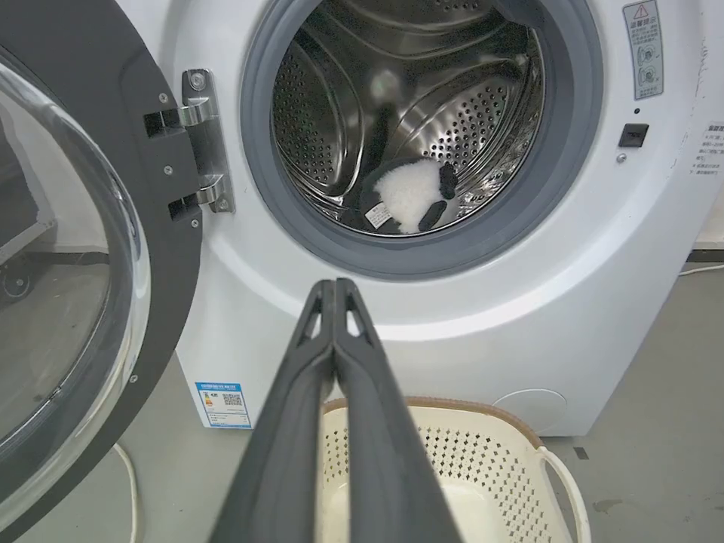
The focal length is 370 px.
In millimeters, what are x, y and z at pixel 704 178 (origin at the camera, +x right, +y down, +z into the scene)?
(330, -90, 365)

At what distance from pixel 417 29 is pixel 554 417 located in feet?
2.12

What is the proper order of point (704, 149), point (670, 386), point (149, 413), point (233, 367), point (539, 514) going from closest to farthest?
point (704, 149)
point (539, 514)
point (233, 367)
point (149, 413)
point (670, 386)

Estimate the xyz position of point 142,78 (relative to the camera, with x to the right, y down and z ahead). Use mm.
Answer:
(-166, -146, 257)

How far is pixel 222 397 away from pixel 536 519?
0.44 meters

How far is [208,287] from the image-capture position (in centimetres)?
42.9

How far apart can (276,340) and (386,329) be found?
0.14 metres

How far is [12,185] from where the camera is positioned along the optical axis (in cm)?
21.2

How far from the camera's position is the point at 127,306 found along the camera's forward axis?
0.762 feet

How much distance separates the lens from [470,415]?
0.50 metres

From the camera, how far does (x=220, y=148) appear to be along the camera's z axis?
1.166 ft

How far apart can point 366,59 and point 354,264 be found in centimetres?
40.6

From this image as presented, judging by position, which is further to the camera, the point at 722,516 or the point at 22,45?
the point at 722,516

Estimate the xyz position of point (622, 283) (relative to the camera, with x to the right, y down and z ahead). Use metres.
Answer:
(0.291, 0.013, 0.430)

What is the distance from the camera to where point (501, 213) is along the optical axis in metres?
0.44

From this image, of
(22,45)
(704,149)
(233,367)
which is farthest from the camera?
(233,367)

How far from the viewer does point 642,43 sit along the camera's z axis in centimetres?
31.8

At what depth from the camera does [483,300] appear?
0.47 m

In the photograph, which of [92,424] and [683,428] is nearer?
[92,424]

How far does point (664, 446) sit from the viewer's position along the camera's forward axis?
61.8cm

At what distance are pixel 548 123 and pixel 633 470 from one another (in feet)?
1.79

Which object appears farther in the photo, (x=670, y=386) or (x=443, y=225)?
(x=670, y=386)

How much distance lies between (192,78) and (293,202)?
0.506 feet
